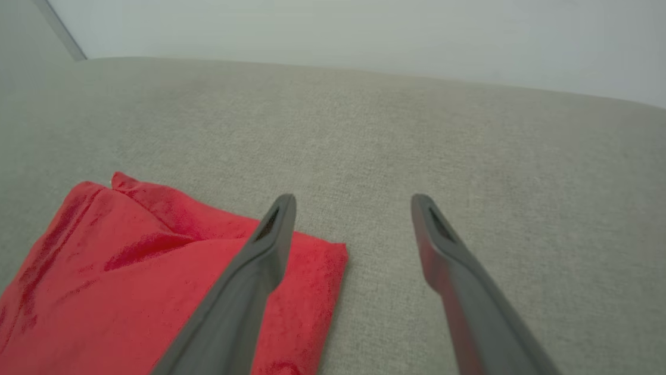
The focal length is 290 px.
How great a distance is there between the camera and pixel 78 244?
214mm

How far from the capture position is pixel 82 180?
306 millimetres

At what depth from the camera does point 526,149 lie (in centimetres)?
28.6

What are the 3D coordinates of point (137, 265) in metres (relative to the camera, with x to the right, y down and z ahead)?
(-0.136, 0.054, 0.208)

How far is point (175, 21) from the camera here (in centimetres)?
68.0

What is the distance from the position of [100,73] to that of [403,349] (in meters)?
0.625

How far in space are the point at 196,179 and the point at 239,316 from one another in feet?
0.821

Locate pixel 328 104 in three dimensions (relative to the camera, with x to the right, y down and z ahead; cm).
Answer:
(-0.6, -10.5, 36.8)

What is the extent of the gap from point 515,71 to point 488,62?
5.4cm

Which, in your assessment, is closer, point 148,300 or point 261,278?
point 261,278

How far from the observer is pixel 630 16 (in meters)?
0.406

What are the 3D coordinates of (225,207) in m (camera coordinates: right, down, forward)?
(-0.095, 0.018, 0.262)

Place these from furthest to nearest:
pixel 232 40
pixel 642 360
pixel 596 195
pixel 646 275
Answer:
pixel 232 40, pixel 596 195, pixel 646 275, pixel 642 360

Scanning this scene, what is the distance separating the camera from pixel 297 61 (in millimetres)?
647

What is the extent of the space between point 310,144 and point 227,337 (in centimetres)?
26.2

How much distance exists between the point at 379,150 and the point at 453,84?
0.652 ft

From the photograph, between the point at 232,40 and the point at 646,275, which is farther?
the point at 232,40

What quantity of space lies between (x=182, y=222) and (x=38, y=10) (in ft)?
3.196

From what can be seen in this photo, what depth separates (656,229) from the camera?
0.213m

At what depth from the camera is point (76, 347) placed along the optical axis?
17.8 centimetres

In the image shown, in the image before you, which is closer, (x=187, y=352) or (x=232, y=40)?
(x=187, y=352)

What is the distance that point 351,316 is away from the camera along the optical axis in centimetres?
19.5

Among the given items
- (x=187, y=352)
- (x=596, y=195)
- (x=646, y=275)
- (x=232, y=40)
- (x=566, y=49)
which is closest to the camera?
(x=187, y=352)
